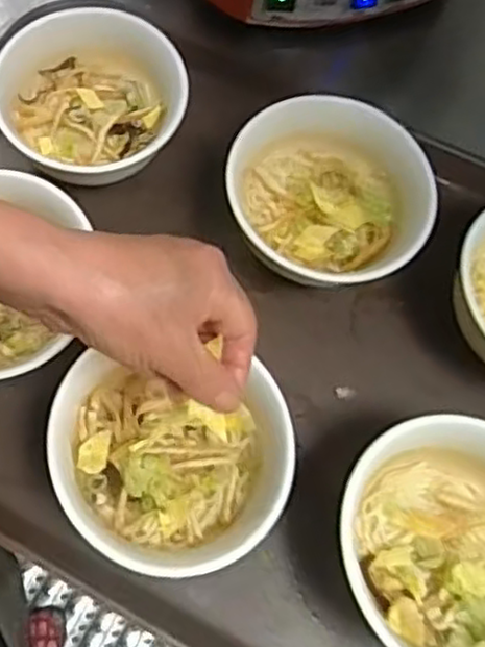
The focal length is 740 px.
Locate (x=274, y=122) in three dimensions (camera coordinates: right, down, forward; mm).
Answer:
(22, -136, 492)

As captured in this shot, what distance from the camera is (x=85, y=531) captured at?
392 millimetres

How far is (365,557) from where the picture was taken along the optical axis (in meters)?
0.46

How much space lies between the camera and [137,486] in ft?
1.41

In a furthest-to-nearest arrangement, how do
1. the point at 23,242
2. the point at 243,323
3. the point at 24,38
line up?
the point at 24,38
the point at 243,323
the point at 23,242

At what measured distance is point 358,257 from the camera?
19.64 inches

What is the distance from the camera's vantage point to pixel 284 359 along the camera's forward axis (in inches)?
20.25

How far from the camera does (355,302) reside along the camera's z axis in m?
0.53

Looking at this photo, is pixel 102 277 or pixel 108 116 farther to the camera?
pixel 108 116

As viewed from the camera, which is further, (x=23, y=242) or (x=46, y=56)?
(x=46, y=56)

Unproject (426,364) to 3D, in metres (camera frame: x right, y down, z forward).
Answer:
(0.119, 0.023, 0.528)

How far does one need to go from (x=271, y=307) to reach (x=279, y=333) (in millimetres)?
19

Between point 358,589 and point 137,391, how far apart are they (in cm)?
15.6

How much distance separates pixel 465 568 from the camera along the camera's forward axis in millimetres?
443

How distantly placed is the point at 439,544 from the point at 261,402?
0.412 feet

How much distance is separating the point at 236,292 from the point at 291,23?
0.34m

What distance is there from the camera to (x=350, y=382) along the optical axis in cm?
51.2

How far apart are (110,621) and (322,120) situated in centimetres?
97.3

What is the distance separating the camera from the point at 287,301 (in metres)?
0.53

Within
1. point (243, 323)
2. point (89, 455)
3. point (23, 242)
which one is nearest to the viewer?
point (23, 242)

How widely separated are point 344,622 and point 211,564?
117 mm

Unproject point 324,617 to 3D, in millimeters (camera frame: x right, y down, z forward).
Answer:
(43, 164, 475)
